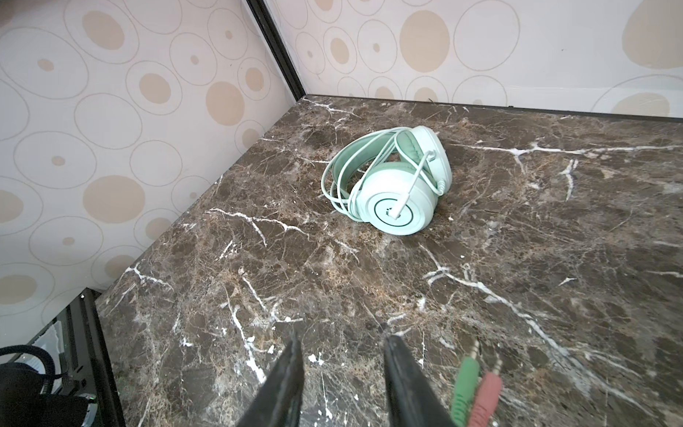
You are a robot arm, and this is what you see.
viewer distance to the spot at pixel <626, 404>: 19.9 cm
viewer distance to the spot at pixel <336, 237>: 40.2 cm
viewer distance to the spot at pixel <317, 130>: 61.7 cm
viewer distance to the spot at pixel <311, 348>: 31.6 cm
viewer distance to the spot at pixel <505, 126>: 40.8 cm
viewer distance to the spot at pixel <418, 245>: 34.2 cm
